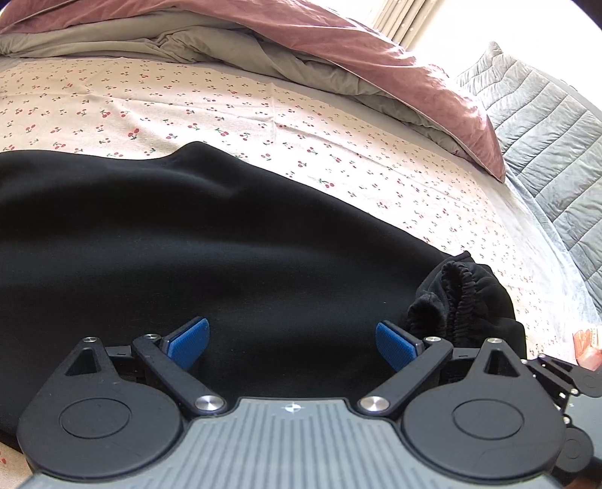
The distance between the lens and the black pants at pixel (196,256) is 0.17 meters.
The distance between the lens and the surface at (168,331) is 0.14 meters.
The distance between the lens and the surface at (425,85) is 0.55 meters.
The distance between the lens and the surface at (274,78) is 0.48 meters.
The distance between the lens and the surface at (411,113) is 0.62 meters.
